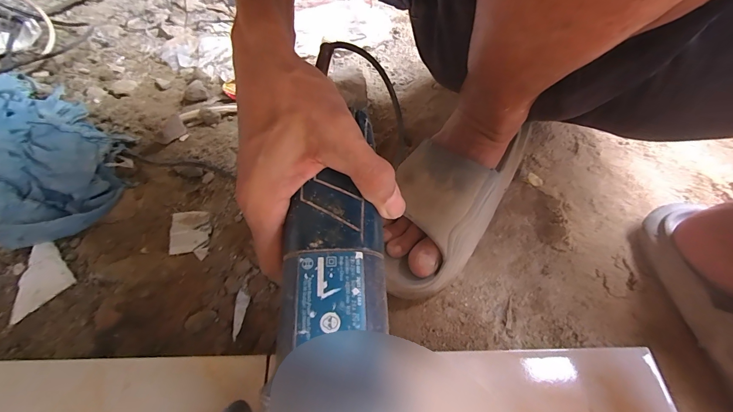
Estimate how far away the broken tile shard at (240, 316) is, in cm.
34.0
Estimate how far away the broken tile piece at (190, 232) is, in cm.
38.4
